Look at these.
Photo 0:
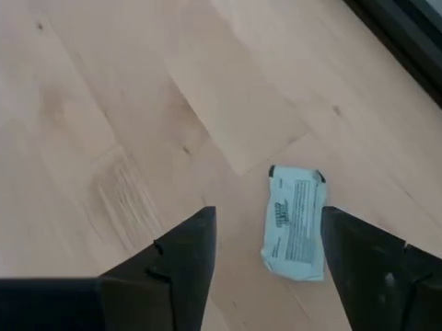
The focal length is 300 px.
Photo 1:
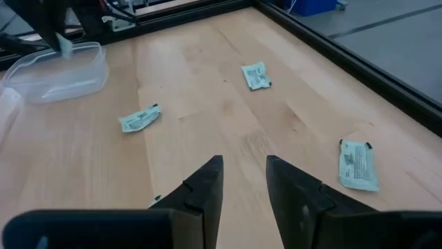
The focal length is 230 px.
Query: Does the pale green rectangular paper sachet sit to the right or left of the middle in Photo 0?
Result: right
